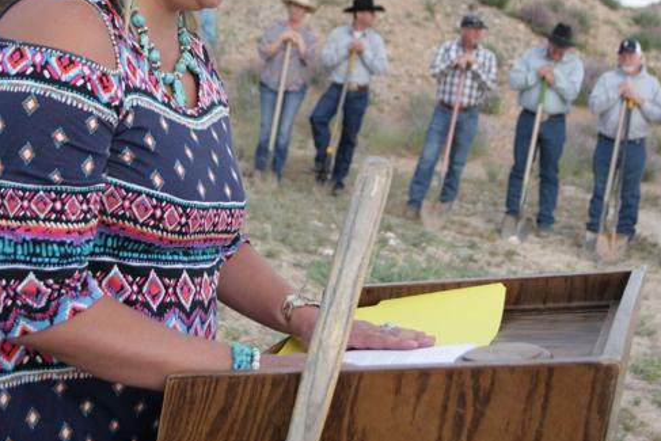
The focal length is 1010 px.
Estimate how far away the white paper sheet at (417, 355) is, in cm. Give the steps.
Edge pixels: (343, 357), (474, 348)
Actual span ≈ 19.4 cm
Apparent span = sqrt((474 - 343)^2 + (357 - 348)^2) = 131 px
Distance from the camera = focal length * actual span / apparent span = 1010 * 19.4 / 131 = 149.6 cm
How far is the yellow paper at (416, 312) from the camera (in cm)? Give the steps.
Edge pixels: (273, 346), (503, 317)
Actual span ≈ 39.5 cm
Apparent span = sqrt((503 - 273)^2 + (346 - 317)^2) = 232 px
Distance from the camera = focal length * actual span / apparent span = 1010 * 39.5 / 232 = 172.0 cm
